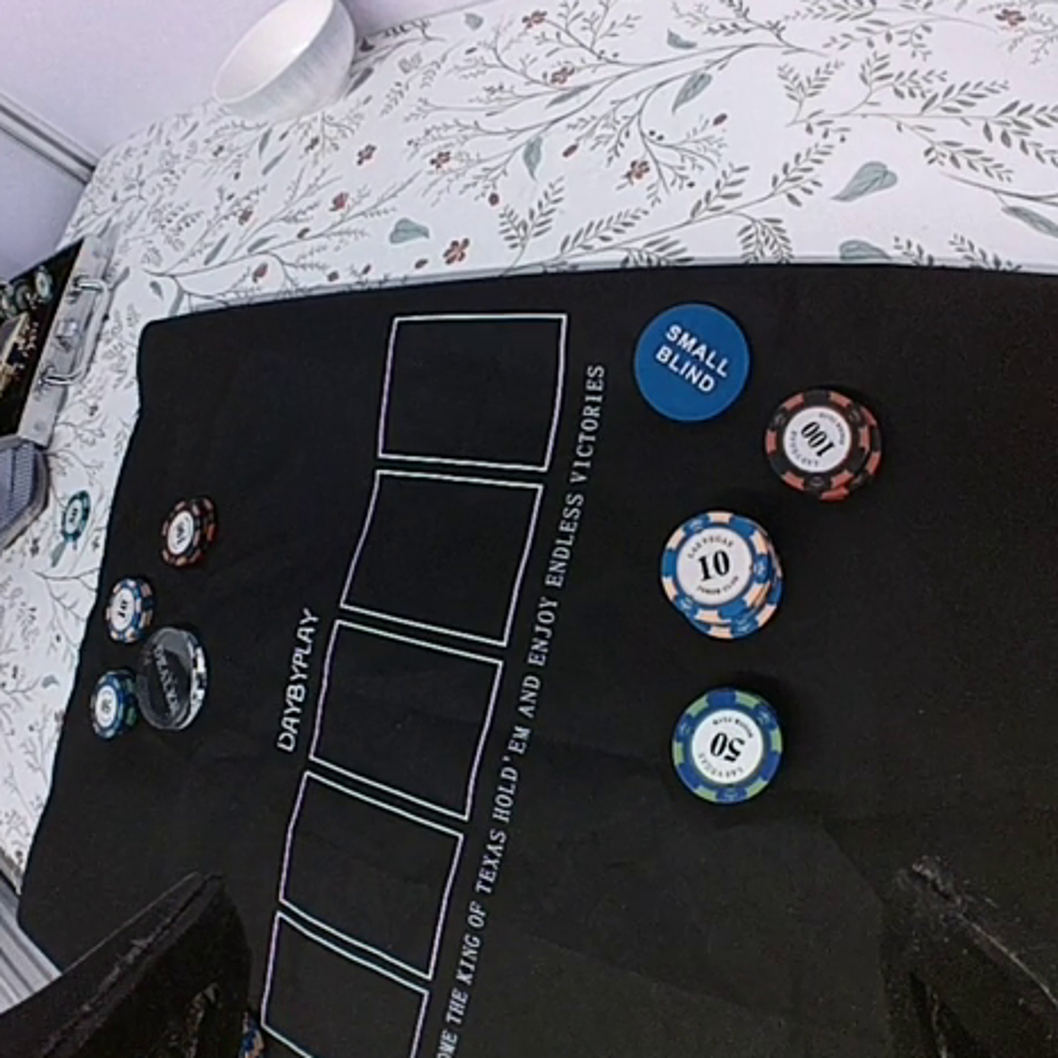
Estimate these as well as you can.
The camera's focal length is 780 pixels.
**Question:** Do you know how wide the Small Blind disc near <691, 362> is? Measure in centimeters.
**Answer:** 4.8

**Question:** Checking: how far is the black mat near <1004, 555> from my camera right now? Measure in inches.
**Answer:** 9.5

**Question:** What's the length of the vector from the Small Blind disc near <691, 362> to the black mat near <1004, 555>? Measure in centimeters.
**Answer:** 14.4

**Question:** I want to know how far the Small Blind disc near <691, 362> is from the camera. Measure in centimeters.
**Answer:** 30.7

